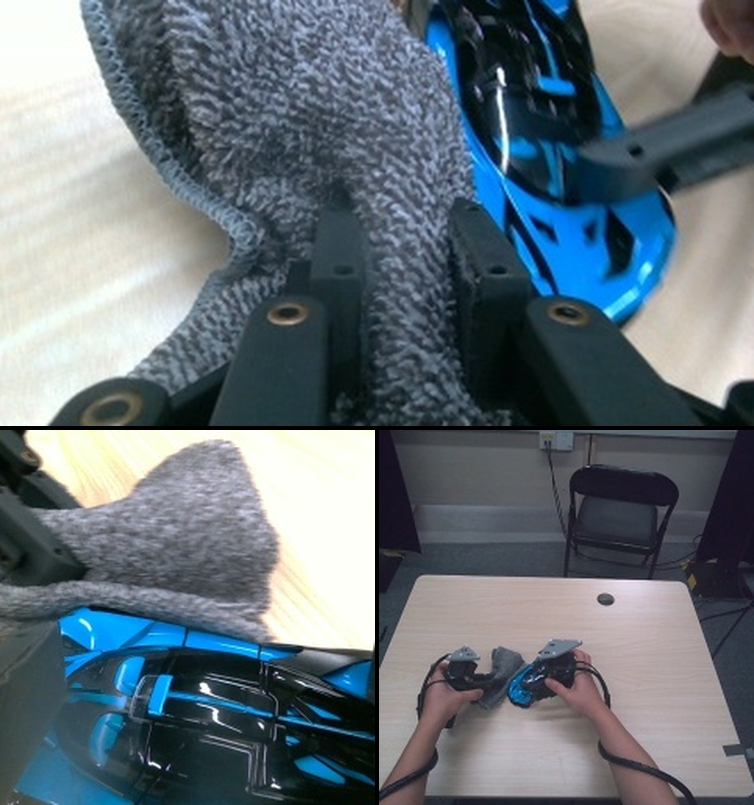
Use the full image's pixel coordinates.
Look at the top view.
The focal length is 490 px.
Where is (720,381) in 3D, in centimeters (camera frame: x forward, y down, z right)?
(14.6, 4.9, 9.8)

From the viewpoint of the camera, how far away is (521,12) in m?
0.156

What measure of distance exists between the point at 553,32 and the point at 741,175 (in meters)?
0.114

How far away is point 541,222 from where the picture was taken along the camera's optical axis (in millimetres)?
127

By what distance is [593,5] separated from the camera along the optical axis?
0.244m

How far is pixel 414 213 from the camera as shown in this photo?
0.260ft

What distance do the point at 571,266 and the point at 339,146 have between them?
7.2 centimetres

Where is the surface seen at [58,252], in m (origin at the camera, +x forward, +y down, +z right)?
(0.107, 0.009, -0.072)

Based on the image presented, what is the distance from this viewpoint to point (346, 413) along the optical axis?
0.072 metres

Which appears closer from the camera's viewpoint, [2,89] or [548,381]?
[548,381]

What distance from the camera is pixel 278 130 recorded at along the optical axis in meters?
0.085

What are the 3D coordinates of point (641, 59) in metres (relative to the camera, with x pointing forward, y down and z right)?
(0.230, -0.070, 0.121)

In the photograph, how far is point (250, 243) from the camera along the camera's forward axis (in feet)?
0.286

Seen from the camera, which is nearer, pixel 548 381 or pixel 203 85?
pixel 548 381

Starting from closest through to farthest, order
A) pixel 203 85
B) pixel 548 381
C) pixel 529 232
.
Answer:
pixel 548 381, pixel 203 85, pixel 529 232

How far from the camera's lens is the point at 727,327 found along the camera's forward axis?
15.8cm

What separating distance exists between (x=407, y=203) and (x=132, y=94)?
0.053 m

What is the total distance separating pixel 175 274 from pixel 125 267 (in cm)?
1.1

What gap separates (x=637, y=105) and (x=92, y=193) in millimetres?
204

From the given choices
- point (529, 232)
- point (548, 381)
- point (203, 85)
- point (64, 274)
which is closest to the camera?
point (548, 381)

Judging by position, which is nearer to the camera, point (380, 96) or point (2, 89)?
point (380, 96)

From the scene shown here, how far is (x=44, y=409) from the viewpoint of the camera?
0.299 ft
